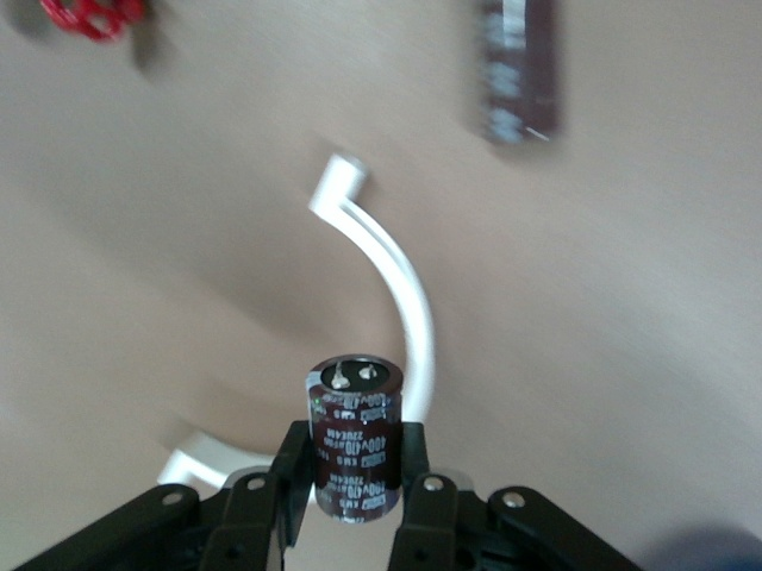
Q1. Edge to edge, how wide is the electrolytic capacitor seen at (353, 389)? Use a full sentence.
A1. The electrolytic capacitor seen at (353, 389) is approximately 28 mm in width.

Q2. What's the overall length of the electrolytic capacitor seen at (353, 389)? Use a full sentence.
A2. The actual length of the electrolytic capacitor seen at (353, 389) is close to 52 mm.

Q3. Checking: how far is the electrolytic capacitor seen at (353, 389) from my camera right now? Use a full sentence.
A3. The camera is separated from the electrolytic capacitor seen at (353, 389) by 139 mm.

